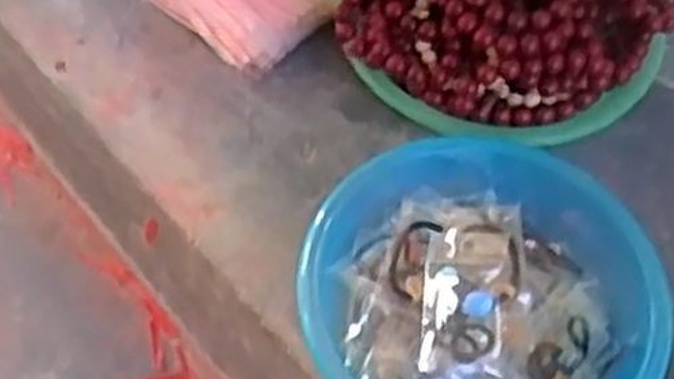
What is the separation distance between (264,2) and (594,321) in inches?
13.15

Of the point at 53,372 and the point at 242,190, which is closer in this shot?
the point at 242,190

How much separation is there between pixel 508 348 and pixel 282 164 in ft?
0.737

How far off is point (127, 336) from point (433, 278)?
34.1 cm

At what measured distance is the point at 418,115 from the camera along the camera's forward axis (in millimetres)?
707

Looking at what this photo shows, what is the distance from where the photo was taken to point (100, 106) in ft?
2.469

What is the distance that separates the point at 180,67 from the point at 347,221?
0.219m

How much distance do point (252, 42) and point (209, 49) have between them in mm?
51

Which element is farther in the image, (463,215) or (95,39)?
(95,39)

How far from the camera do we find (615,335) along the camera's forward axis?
0.654m

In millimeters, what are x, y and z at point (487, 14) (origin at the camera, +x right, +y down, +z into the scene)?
(100, -117, 667)

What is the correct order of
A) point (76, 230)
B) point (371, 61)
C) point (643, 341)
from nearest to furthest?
point (643, 341) → point (371, 61) → point (76, 230)

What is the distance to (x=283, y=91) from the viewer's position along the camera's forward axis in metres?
0.778

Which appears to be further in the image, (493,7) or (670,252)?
(670,252)

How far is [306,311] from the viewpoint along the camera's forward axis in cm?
61.8

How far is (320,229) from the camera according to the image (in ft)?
2.075

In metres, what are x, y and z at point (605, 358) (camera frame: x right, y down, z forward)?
(0.173, 0.109, 0.647)

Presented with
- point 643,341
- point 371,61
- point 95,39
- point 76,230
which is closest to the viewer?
point 643,341

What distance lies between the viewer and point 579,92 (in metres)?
0.705

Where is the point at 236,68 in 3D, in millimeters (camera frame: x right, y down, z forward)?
(-80, -96, 769)

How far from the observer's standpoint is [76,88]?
2.501 feet

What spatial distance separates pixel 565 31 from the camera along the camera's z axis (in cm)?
68.0

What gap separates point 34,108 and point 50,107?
0.048 meters
